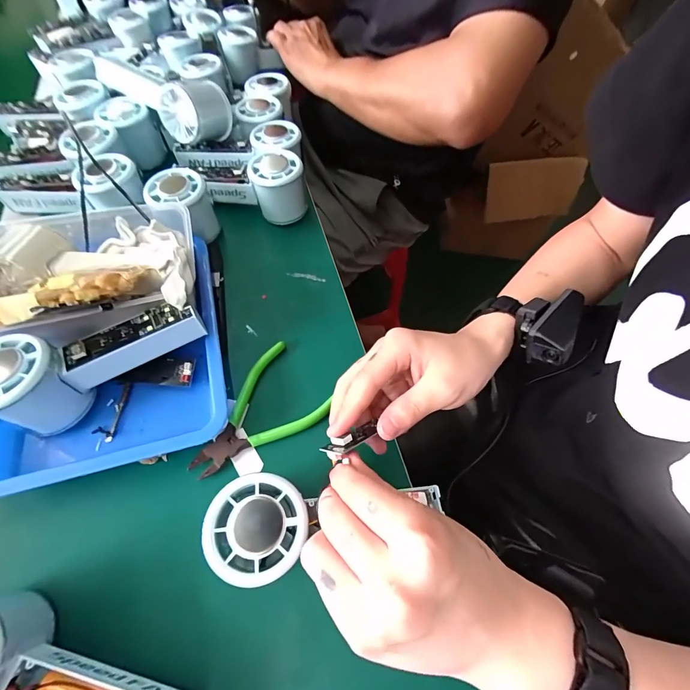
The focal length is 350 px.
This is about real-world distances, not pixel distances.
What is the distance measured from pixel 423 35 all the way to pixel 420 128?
0.172m

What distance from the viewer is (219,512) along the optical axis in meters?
0.201

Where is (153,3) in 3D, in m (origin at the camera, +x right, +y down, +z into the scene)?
(-0.306, -0.547, 0.557)

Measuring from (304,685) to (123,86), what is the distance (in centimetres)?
58.4

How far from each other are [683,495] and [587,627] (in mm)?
131

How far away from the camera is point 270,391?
12.16 inches

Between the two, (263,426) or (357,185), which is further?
(357,185)

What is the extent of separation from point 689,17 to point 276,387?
0.397 m

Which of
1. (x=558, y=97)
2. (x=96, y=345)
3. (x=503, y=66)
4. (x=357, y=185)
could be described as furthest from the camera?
(x=558, y=97)

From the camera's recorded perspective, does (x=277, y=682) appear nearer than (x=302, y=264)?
Yes

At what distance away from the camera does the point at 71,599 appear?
0.223 m

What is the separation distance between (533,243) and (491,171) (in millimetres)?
438

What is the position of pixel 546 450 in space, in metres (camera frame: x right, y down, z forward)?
(0.177, 0.093, 0.306)

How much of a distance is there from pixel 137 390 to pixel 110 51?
539mm

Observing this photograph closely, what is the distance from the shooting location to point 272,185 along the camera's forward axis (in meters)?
0.355

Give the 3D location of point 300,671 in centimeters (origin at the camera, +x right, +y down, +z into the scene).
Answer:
(-2.8, 20.5, 21.8)

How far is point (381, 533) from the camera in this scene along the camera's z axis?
0.164 metres

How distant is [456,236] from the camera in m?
1.307

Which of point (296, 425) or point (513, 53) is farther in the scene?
point (513, 53)

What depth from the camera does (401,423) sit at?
0.769 ft

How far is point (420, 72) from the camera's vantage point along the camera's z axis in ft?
1.303

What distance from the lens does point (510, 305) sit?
0.972 ft

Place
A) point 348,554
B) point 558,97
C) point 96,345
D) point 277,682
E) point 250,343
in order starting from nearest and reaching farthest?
point 348,554 → point 277,682 → point 96,345 → point 250,343 → point 558,97
